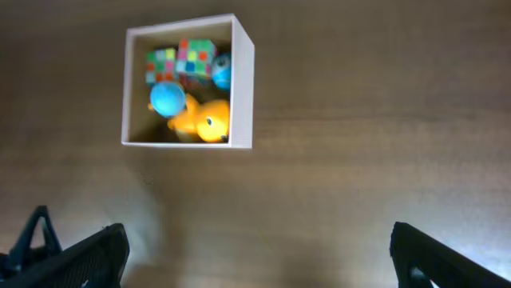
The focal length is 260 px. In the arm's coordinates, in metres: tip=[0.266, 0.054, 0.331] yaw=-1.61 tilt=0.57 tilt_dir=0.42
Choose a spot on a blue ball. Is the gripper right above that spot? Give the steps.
Blue ball: pixel (168, 93)
Spot straight below the gripper: (311, 180)
Offset right in the image ≈ -0.212 m
Offset up in the image ≈ 0.136 m
Image right, in the arm's axes = (cos(yaw), sin(yaw)) = (cos(-1.61), sin(-1.61)) = (-0.039, -0.999)
Image up, in the arm's axes = (-sin(yaw), cos(yaw)) = (0.999, -0.039)
Move = offset right × image right + offset up × image up = -0.212 × (-0.039, -0.999) + 0.136 × (0.999, -0.039) = (0.144, 0.206) m
Target = tip + move = (0.266, 0.054) + (0.144, 0.206) = (0.410, 0.260) m
Length of the move = √(0.144² + 0.206²) = 0.251 m
Lined up (within 0.02 m)? 0.251 ≥ 0.02, so no
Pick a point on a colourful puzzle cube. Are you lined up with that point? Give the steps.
Colourful puzzle cube: pixel (160, 68)
Spot straight below the gripper: (311, 180)
Offset right in the image ≈ -0.249 m
Offset up in the image ≈ 0.190 m
Image right, in the arm's axes = (cos(yaw), sin(yaw)) = (cos(-1.61), sin(-1.61)) = (-0.039, -0.999)
Image up, in the arm's axes = (-sin(yaw), cos(yaw)) = (0.999, -0.039)
Move = offset right × image right + offset up × image up = -0.249 × (-0.039, -0.999) + 0.190 × (0.999, -0.039) = (0.200, 0.241) m
Target = tip + move = (0.266, 0.054) + (0.200, 0.241) = (0.466, 0.295) m
Length of the move = √(0.200² + 0.241²) = 0.313 m
Lined up (within 0.02 m)? 0.313 ≥ 0.02, so no
